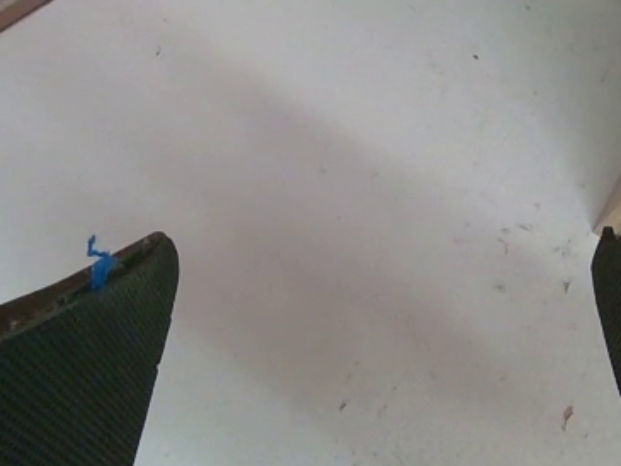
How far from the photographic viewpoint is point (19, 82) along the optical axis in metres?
0.33

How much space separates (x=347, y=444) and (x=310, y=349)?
0.133 feet

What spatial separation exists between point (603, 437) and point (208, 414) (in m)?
0.16

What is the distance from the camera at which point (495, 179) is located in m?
0.34

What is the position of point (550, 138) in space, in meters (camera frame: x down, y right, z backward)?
(-0.052, 0.134, -0.358)

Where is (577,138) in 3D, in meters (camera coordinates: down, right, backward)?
(-0.053, 0.151, -0.361)

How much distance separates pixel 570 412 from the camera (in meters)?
0.28

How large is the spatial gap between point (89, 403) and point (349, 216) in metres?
0.21

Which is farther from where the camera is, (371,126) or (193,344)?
(371,126)

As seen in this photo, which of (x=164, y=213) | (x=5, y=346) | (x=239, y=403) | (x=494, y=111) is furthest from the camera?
(x=494, y=111)

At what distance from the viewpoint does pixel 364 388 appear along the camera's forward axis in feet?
0.92

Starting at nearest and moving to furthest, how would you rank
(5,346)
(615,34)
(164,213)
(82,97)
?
(5,346)
(164,213)
(82,97)
(615,34)

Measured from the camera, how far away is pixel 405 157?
339 mm

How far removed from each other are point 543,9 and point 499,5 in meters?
0.03

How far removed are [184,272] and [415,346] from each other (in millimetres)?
104

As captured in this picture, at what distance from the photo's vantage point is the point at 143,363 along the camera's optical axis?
137 millimetres

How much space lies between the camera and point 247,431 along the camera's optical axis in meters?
0.27

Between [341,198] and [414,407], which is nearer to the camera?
[414,407]

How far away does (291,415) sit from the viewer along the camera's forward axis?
0.890 ft

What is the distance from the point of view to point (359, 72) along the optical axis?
1.192 ft

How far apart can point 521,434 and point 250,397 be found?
0.367 feet

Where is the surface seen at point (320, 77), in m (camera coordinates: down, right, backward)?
(-0.084, 0.006, -0.357)
